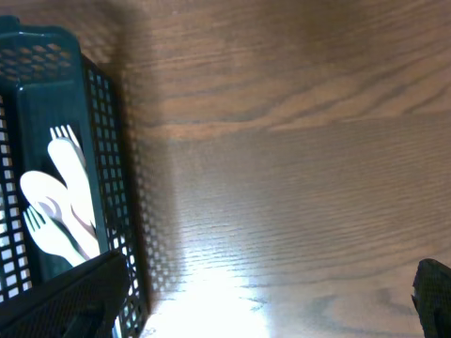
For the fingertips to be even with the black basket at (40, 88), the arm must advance 23.9 centimetres.
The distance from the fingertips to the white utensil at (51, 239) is 28.3 centimetres.
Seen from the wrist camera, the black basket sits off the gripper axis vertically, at 1.7 centimetres up.
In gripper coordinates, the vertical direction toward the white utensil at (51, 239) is down.
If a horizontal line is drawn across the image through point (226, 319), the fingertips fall above it.
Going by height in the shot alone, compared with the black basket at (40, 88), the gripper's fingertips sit lower.
